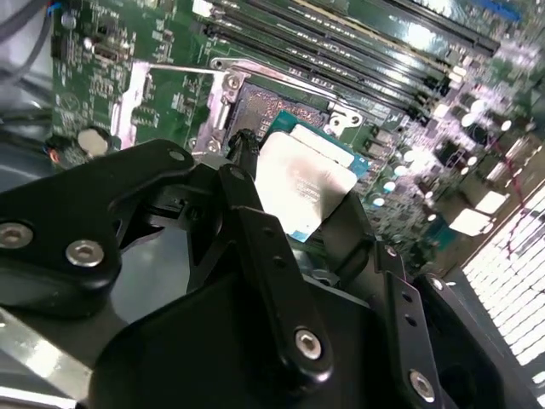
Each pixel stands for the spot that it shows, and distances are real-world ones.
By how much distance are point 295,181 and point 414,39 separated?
0.119m

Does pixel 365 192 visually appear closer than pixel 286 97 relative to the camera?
No

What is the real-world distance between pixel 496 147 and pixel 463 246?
0.075 meters

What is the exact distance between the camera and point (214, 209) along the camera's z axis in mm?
109

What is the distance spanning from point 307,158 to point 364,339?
0.083 metres

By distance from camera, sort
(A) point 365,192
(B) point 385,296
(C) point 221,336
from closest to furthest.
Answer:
(C) point 221,336 < (B) point 385,296 < (A) point 365,192

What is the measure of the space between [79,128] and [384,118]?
0.207 metres

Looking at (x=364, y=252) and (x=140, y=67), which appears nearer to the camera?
(x=364, y=252)

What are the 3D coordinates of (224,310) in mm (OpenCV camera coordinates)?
(-10, 23, 71)

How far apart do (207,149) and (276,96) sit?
2.30 inches

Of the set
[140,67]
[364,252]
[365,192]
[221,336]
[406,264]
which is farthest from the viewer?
[406,264]

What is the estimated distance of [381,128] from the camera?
22.6 centimetres

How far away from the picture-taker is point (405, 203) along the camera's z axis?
0.261 metres

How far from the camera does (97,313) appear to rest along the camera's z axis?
6.5 cm

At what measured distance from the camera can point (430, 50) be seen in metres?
0.197

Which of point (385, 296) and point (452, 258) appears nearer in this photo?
point (385, 296)

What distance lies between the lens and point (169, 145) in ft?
0.361

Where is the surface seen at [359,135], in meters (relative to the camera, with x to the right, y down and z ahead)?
(0.060, -0.045, 0.230)

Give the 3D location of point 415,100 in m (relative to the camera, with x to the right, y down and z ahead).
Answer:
(0.091, -0.064, 0.214)

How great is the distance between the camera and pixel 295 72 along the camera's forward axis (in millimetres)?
206

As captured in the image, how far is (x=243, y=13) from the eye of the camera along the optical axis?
0.187 m

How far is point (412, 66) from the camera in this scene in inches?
7.97

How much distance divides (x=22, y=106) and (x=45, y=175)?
50mm
